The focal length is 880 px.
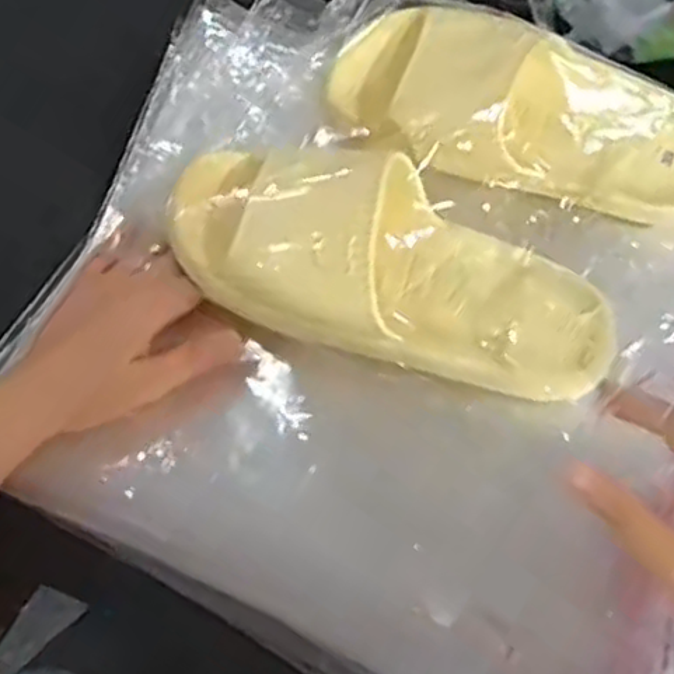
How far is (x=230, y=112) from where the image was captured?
21.45 inches

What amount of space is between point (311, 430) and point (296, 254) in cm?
9.7

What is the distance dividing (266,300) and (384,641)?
0.607 feet

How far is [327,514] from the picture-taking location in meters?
0.467

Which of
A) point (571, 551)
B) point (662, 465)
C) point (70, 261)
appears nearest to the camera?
point (662, 465)

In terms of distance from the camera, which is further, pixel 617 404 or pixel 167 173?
pixel 167 173

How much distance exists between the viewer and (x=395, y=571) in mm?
458

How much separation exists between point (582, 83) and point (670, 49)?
0.133 meters

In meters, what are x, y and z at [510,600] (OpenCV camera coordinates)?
(0.087, 0.132, 0.449)

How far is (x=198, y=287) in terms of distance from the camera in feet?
1.632

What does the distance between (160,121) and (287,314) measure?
160 millimetres

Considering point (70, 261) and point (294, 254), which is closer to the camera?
point (294, 254)

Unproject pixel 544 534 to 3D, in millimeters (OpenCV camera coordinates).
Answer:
(105, 100, 451)

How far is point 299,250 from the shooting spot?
47.0 centimetres

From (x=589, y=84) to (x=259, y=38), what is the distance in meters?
0.205

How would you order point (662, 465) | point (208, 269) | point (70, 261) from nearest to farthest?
point (662, 465), point (208, 269), point (70, 261)

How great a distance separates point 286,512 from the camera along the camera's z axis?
1.546 feet

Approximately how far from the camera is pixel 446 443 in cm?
46.5

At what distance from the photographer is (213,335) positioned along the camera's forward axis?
503 millimetres

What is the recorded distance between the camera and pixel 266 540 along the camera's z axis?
0.469m

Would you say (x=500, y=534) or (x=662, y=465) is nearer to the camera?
(x=662, y=465)

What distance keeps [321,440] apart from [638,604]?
17.8 cm

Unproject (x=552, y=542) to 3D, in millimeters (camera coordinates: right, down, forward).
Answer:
(109, 104, 449)
